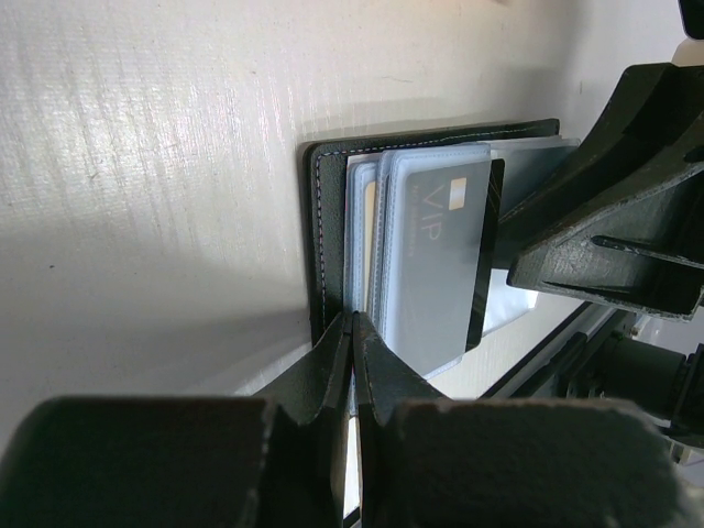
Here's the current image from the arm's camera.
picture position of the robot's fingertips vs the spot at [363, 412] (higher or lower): Higher.
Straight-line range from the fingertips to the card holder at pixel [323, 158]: 5.6 cm.
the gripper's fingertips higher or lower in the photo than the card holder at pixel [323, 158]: Lower.
